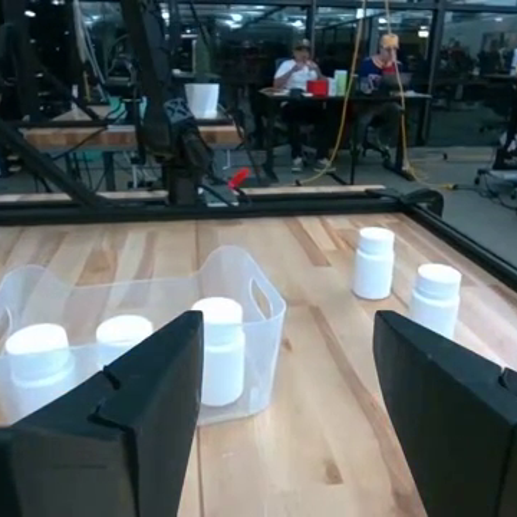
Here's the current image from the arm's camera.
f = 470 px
Q: How far does the TCP still need to travel forward to reach the level of the round cap at pixel <437, 277>? Roughly is fine.
A: 27 centimeters
Q: Please report the left/right offset of the round cap at pixel <437, 277> from the gripper. Roughly is fine.
A: right 15 centimeters
